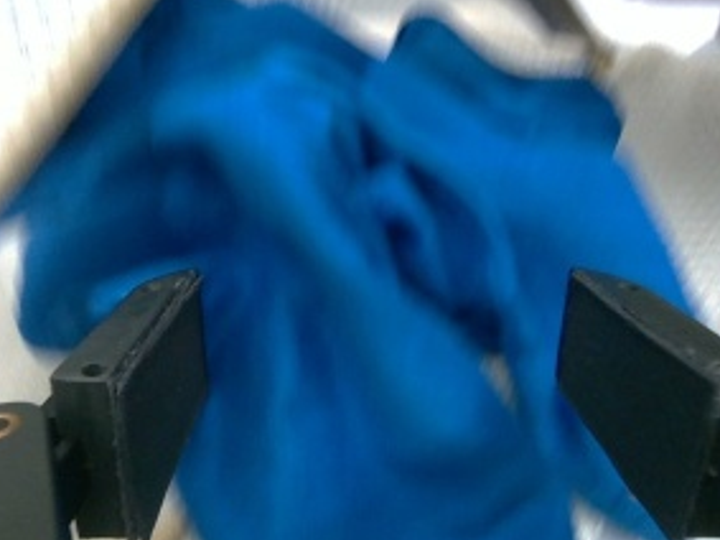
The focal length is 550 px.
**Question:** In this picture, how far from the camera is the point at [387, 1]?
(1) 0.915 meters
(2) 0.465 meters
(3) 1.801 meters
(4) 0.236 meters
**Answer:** 4

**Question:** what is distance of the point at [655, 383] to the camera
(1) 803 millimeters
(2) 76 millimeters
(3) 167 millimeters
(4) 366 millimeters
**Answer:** 2

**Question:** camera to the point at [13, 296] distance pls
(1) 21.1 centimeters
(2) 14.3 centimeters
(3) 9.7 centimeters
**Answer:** 2

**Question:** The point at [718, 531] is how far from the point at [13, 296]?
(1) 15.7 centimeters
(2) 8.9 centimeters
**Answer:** 1

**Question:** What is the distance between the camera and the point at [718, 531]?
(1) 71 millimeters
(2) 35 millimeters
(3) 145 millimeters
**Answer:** 1

